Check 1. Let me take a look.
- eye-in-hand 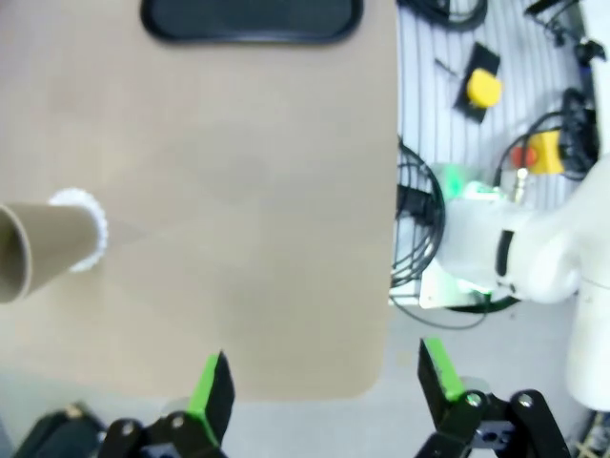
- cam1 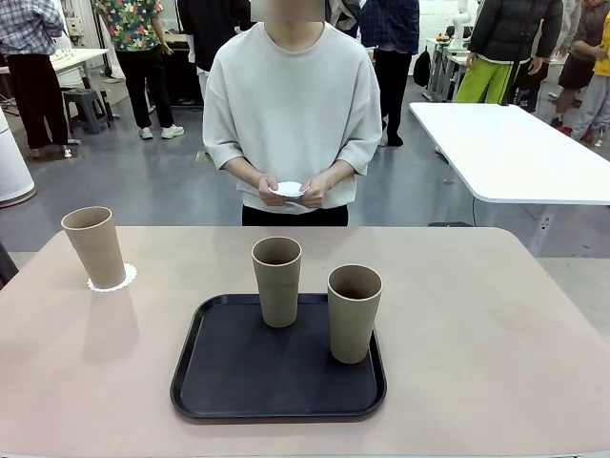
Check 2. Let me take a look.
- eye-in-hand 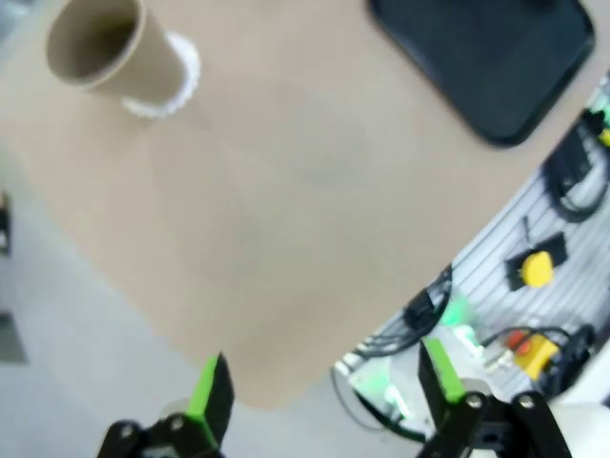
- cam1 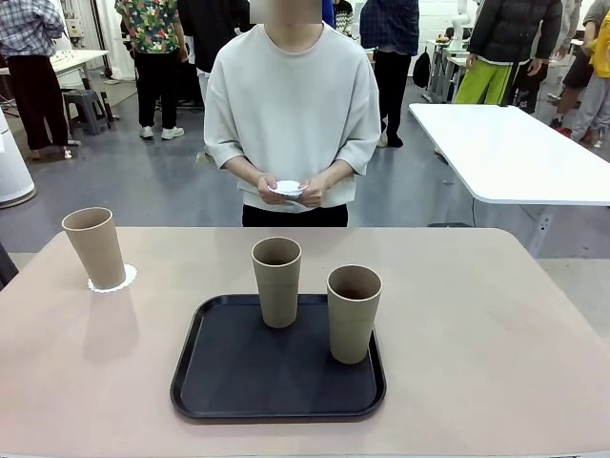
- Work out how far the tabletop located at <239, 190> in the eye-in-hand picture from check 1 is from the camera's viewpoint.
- ~37.2 centimeters
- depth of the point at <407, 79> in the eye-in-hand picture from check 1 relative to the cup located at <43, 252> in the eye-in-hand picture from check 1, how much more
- ~28.7 centimeters
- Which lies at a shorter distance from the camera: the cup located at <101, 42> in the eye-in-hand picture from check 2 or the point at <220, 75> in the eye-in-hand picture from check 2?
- the cup located at <101, 42> in the eye-in-hand picture from check 2
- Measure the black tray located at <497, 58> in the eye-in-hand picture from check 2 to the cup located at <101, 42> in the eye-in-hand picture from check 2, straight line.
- ~43.1 centimeters
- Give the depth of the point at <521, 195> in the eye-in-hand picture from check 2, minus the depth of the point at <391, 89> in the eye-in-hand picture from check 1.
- 14.7 centimeters
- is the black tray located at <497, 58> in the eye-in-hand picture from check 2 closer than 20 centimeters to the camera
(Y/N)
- N
